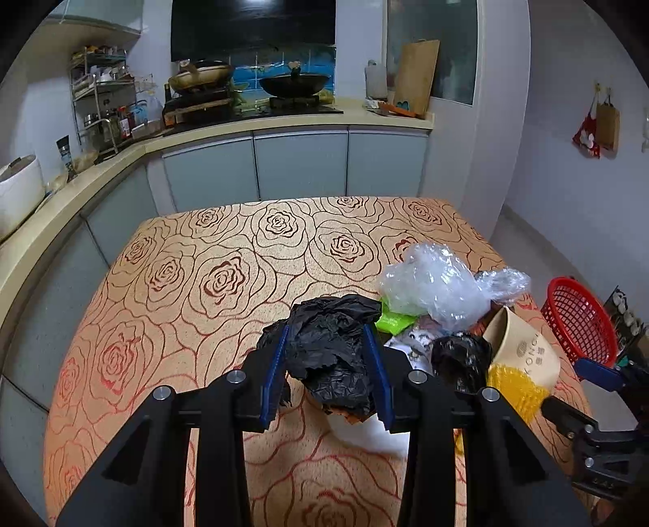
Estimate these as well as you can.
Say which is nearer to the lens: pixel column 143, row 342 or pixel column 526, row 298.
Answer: Pixel column 143, row 342.
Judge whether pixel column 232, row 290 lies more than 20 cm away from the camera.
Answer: Yep.
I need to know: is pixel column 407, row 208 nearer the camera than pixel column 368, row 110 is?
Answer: Yep.
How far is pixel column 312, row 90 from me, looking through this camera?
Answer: 91.0 cm.
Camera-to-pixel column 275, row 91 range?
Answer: 86.9 cm.
